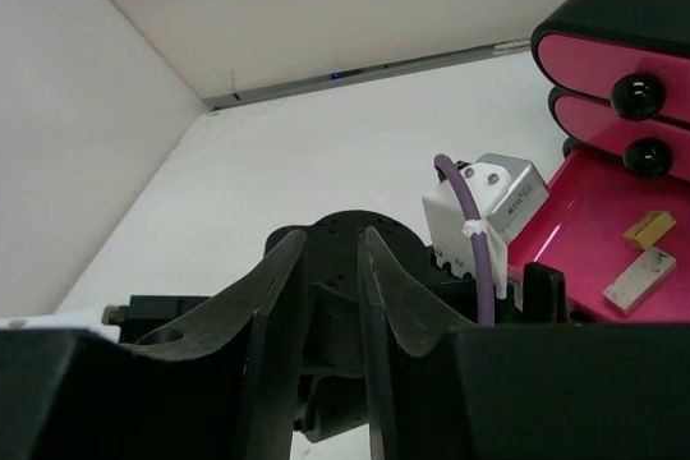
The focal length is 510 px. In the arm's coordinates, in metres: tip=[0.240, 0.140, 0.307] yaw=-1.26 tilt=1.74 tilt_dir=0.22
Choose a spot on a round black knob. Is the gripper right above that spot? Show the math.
Round black knob: pixel (636, 99)
Going straight down, the gripper lands: below the image
Offset right in the image: about 0.138 m
Offset up in the image: about 0.164 m
Image right, in the arm's axes = (cos(yaw), sin(yaw)) = (cos(-1.26), sin(-1.26)) = (0.306, -0.952)
Image up, in the arm's axes = (-sin(yaw), cos(yaw)) = (0.952, 0.306)
Move = offset right * image right + offset up * image up = 0.138 * (0.306, -0.952) + 0.164 * (0.952, 0.306) = (0.198, -0.081) m
New position = tip + move = (0.240, 0.140) + (0.198, -0.081) = (0.438, 0.059) m
Distance to move = sqrt(0.198^2 + (-0.081)^2) = 0.214 m
Lined up (within 0.02 m)? 0.214 >= 0.02, so no
